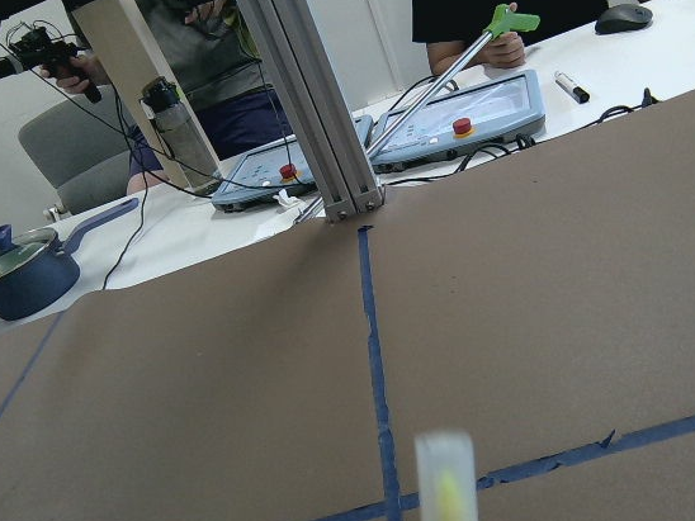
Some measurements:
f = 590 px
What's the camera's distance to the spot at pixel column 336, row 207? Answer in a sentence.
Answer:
From the lens, the spot at pixel column 336, row 207 is about 65.6 cm away.
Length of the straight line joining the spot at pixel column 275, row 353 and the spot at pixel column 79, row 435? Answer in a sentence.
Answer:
The actual distance between the spot at pixel column 275, row 353 and the spot at pixel column 79, row 435 is close to 19.1 cm.
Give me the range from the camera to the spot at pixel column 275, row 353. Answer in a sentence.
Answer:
The spot at pixel column 275, row 353 lies at roughly 52.0 cm from the camera.
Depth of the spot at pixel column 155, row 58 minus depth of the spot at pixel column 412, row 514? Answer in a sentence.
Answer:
Relative to the spot at pixel column 412, row 514, the spot at pixel column 155, row 58 is further back by 86.6 cm.
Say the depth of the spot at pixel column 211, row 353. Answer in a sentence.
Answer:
The camera is separated from the spot at pixel column 211, row 353 by 55.8 cm.
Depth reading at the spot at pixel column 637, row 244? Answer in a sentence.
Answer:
The scene depth at the spot at pixel column 637, row 244 is 46.1 cm.
